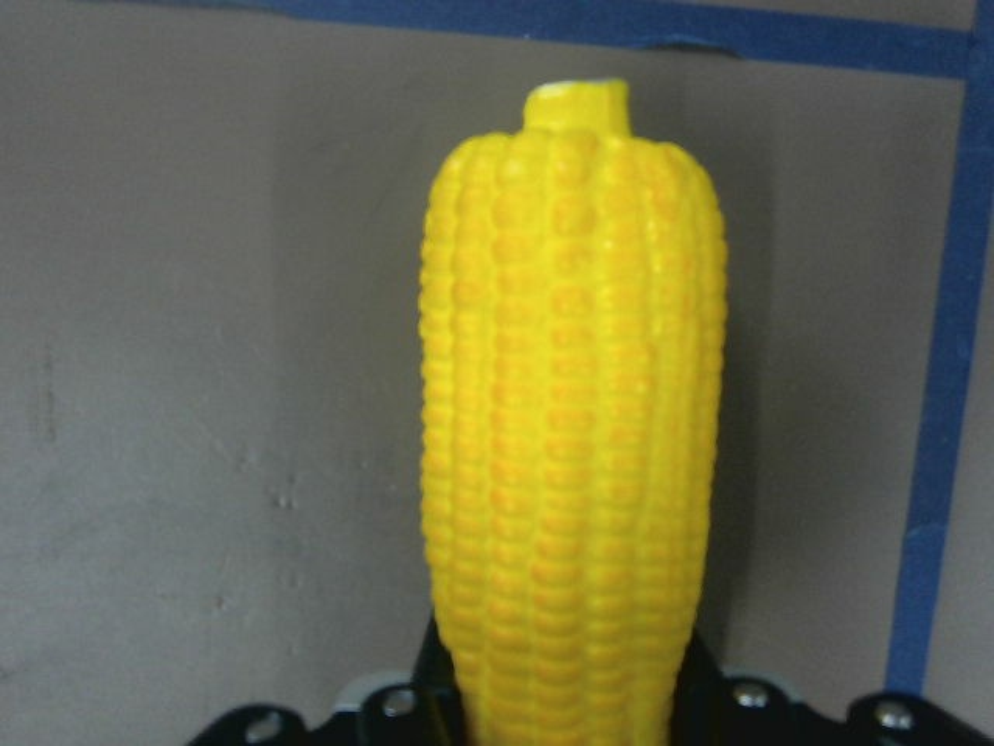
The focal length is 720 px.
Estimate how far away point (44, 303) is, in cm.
14.6
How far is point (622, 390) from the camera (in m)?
0.11
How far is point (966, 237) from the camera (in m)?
0.16
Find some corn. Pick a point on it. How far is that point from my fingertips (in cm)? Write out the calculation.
Where the fingertips would meet: at (553, 635), depth ≈ 16.0 cm
Corn: at (575, 244), depth ≈ 10.4 cm
Ahead = object depth - fingertip depth = 10.4 - 16.0 = -5.6 cm
Right of the fingertips ≈ -0.1 cm
Down from the fingertips ≈ -7.7 cm
Distance = √(ahead² + right² + down²) = √((-5.6)² + (-0.1)² + (-7.7)²) = 9.5 cm
